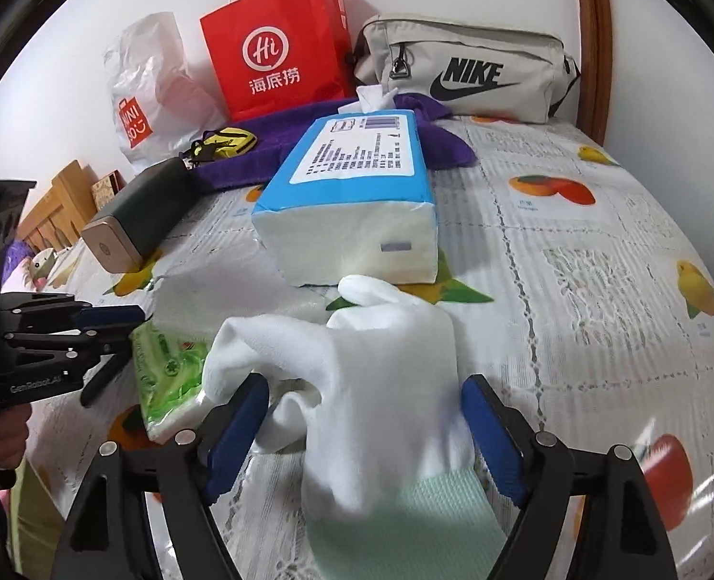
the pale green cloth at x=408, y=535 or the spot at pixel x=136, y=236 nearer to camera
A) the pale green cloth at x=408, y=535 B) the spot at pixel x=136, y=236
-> A
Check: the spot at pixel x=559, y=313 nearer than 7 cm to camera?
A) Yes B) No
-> B
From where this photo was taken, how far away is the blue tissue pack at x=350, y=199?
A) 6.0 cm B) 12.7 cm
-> B
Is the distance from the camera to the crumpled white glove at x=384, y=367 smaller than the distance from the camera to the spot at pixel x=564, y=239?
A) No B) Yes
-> B
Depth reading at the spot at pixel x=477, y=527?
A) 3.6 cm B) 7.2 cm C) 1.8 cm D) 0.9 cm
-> B
